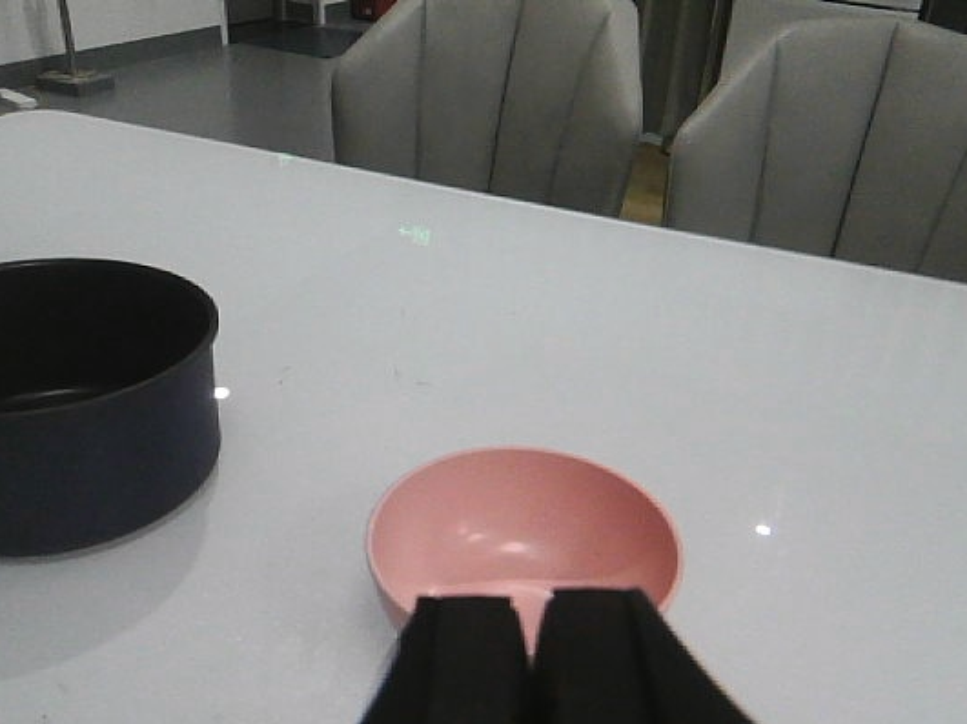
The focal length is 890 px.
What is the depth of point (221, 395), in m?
0.568
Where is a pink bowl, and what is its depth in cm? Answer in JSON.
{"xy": [512, 522], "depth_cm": 45.2}
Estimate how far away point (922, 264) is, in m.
1.203
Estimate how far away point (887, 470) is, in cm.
55.7
